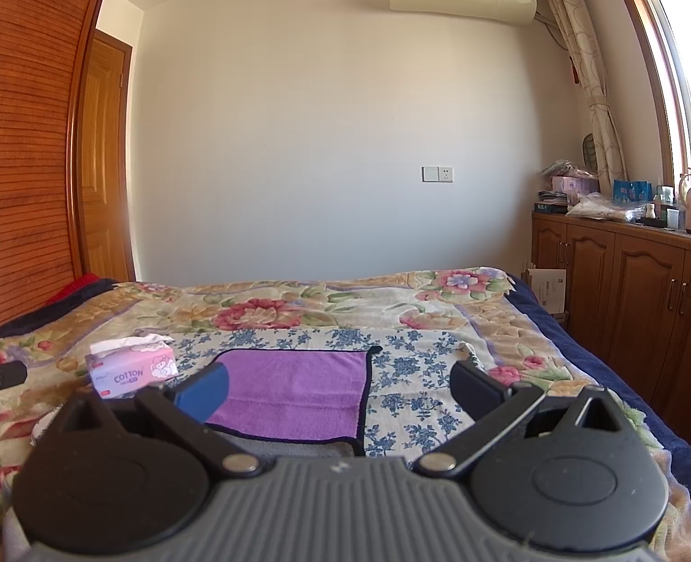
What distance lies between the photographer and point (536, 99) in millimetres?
1546

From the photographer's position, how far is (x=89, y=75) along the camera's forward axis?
124.1 cm

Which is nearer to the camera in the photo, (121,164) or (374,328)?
(374,328)

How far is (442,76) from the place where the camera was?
1574mm

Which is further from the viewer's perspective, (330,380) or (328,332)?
(328,332)

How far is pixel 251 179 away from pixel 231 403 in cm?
158.7

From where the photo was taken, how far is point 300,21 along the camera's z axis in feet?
5.008

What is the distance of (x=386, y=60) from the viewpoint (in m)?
1.573

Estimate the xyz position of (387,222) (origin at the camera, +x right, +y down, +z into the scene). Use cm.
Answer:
(22.6, -32.0, 179.6)

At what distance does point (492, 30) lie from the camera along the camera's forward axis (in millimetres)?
1460

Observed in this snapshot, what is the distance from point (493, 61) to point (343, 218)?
1325 mm

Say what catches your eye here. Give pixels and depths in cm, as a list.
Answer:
- cabinet (611,270): 101.1 cm

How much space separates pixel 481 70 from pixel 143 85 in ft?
6.988

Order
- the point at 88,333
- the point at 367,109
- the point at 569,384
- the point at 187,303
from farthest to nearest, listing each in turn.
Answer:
1. the point at 367,109
2. the point at 187,303
3. the point at 88,333
4. the point at 569,384

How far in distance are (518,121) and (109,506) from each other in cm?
210.8

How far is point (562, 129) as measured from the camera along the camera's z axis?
1569 mm

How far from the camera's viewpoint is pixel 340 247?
72.61 inches

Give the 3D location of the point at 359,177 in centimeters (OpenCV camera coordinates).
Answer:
(7.6, -55.6, 174.9)
